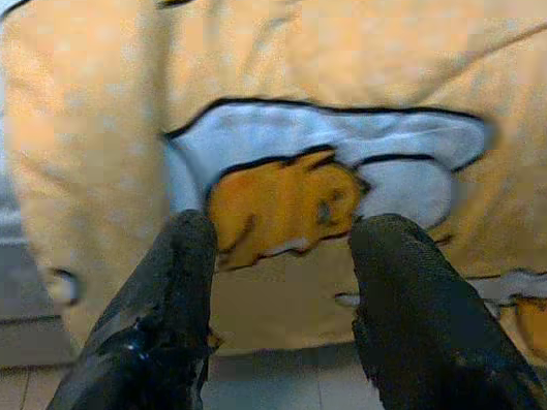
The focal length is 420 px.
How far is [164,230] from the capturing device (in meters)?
0.089

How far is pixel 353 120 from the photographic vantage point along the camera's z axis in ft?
1.039

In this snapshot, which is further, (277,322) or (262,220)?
(277,322)

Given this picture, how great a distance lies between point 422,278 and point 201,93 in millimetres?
275

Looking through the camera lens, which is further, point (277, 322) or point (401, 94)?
point (277, 322)

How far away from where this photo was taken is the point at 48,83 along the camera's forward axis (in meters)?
0.293

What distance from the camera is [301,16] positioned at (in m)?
0.326

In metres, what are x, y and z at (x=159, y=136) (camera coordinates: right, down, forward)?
(-0.089, -0.053, 0.317)

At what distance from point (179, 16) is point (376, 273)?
0.304 m

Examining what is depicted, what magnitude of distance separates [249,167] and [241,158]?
1.0cm

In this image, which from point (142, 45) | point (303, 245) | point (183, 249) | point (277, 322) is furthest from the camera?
point (277, 322)

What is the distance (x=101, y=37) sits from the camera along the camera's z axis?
0.294 metres

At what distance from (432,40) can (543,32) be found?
0.251ft

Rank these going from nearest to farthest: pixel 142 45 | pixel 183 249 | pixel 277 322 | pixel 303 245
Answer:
1. pixel 183 249
2. pixel 142 45
3. pixel 303 245
4. pixel 277 322

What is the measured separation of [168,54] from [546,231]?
1.172 feet

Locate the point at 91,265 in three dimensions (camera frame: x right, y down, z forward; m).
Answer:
(-0.144, 0.048, 0.321)

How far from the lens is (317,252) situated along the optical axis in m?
0.394

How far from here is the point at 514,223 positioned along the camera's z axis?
36.9 cm

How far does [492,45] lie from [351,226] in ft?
0.572

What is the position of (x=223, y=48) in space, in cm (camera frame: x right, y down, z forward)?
(-3.9, -12.2, 31.8)

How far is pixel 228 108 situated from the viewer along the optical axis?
0.316 m

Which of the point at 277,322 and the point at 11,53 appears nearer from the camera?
the point at 11,53

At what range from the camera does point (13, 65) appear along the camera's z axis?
1.012ft
